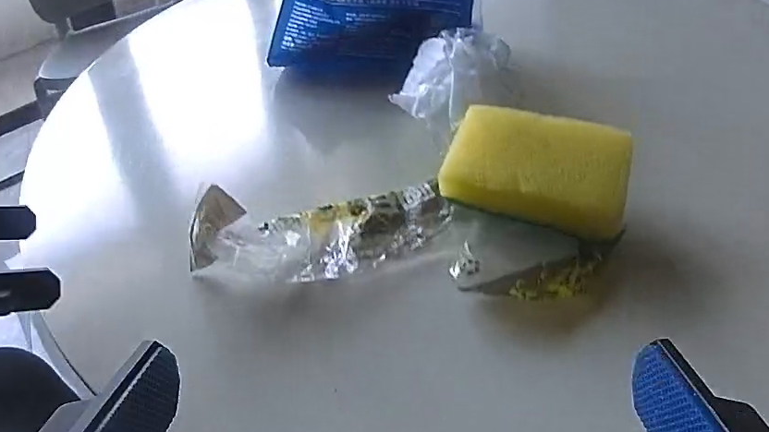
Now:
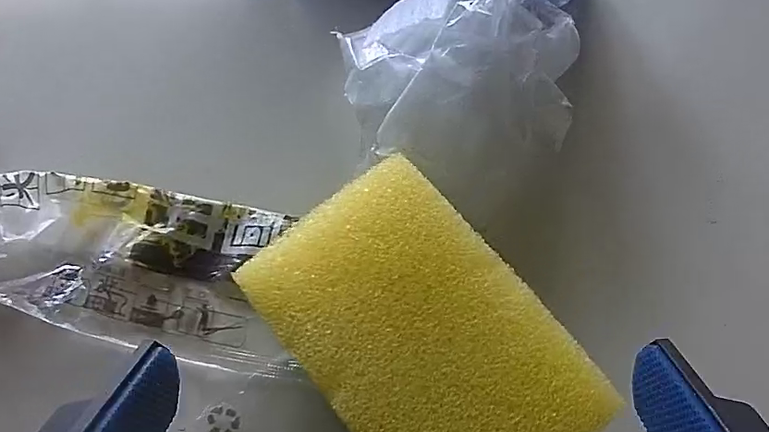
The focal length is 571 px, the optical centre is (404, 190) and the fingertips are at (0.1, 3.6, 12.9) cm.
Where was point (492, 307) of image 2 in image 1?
[555, 127]
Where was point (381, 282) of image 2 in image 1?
[505, 142]
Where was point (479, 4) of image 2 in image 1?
[456, 45]
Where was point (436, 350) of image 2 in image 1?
[545, 151]
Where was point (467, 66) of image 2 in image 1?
[471, 68]
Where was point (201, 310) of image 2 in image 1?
[416, 235]
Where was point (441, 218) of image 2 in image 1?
[509, 112]
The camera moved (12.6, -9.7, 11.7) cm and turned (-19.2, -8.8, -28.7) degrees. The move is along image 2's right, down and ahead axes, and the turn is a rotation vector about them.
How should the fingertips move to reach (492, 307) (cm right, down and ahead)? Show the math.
Same point in image 1: (555, 127)
Lens distortion: small
Without the rotation = (555, 127) rotated by (19.2, 8.8, 28.7) degrees = (731, 36)
Parallax in y = 36 - 307 = -271 px
Pixels from centre = 36 - 190 = -154 px
Depth = (focal length * move down - pixels from centre * move ahead) / parallax = (571 * (-9.7) - (-154) * 11.7) / (-271) = (-5538.7 - (-1801.8)) / (-271) = -3736.9 / (-271) = 13.8 cm
Right of the camera = (x - centre x) * depth / focal length = (492 - 404) * 13.8 / 571 = 2.1 cm
Down from the camera = (y - centre y) * depth / focal length = (307 - 190) * 13.8 / 571 = 2.8 cm
From the fingertips = (right, down, depth) - fingertips = (2.1, 2.8, 13.8) - (0.1, 3.6, 12.9) = (2.0, -0.8, 0.9) cm
Between the fingers? maybe
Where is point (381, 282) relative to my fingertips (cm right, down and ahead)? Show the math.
Same point in image 1: (505, 142)
Lens distortion: small
Without the rotation = (505, 142) rotated by (19.2, 8.8, 28.7) degrees = (670, 25)
Parallax in x = 670 - 381 = 289 px
Pixels from centre = 670 - 404 = 266 px
Depth = (focal length * move right - pixels from centre * move ahead) / parallax = (571 * 12.6 - 266 * 11.7) / 289 = (7194.6 - 3112.2) / 289 = 4082.4 / 289 = 14.1 cm
Right of the camera = (x - centre x) * depth / focal length = (381 - 404) * 14.1 / 571 = -0.6 cm
Down from the camera = (y - centre y) * depth / focal length = (282 - 190) * 14.1 / 571 = 2.3 cm
From the fingertips = (right, down, depth) - fingertips = (-0.6, 2.3, 14.1) - (0.1, 3.6, 12.9) = (-0.7, -1.3, 1.2) cm
Between the fingers? maybe
